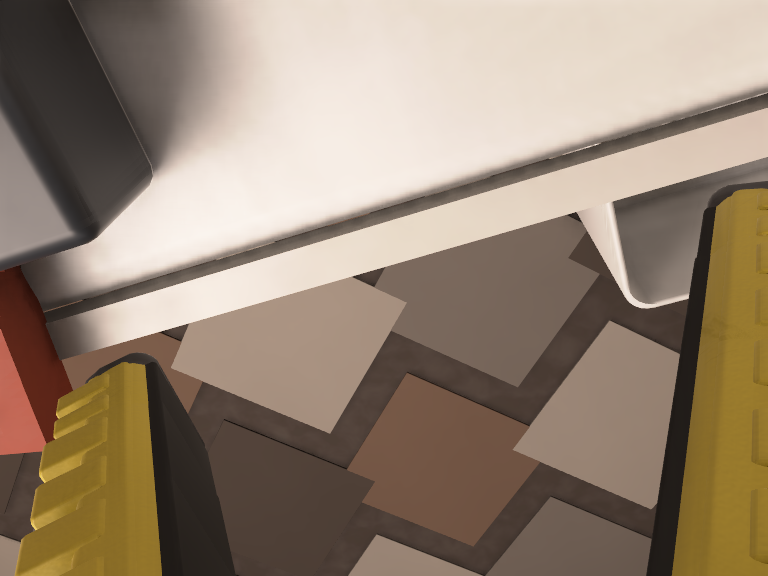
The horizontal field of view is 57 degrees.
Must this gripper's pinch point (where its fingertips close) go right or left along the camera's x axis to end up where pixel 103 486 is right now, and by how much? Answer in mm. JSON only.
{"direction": "left", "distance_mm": 50}

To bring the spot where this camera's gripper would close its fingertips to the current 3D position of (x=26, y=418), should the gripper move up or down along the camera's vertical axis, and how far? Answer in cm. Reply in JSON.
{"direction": "down", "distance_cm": 3.4}

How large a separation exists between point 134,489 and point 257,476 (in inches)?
49.43

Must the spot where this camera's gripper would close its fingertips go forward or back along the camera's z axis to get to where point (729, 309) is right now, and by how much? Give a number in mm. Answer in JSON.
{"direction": "back", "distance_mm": 48}

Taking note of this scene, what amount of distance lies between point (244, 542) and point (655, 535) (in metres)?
1.426

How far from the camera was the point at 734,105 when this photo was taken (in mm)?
214

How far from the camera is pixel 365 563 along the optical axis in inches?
54.86

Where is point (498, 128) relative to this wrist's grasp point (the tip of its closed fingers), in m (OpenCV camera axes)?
(0.025, -0.057, 0.070)

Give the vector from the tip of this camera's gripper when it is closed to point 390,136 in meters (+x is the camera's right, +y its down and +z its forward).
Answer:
(-0.007, -0.055, 0.072)

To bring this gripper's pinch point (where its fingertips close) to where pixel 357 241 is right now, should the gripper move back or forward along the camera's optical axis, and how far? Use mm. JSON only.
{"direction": "forward", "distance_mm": 89}

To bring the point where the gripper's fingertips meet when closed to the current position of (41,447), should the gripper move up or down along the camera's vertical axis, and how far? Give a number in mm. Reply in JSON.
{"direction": "down", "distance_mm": 45}

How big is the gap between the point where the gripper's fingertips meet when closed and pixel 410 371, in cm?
105.5

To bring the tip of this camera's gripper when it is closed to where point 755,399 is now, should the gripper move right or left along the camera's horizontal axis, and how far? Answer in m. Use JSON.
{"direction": "right", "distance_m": 0.032}

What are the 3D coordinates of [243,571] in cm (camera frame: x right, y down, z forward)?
(-28.5, 57.5, 142.4)

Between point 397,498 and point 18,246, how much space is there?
47.68 inches

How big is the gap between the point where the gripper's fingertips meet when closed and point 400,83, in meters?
0.095

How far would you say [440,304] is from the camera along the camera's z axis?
1.119 metres

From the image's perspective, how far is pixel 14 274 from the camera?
0.232m

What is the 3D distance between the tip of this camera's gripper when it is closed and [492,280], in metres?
0.970

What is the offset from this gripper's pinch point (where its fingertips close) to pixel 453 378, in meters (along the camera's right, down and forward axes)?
(0.109, 0.144, 1.049)
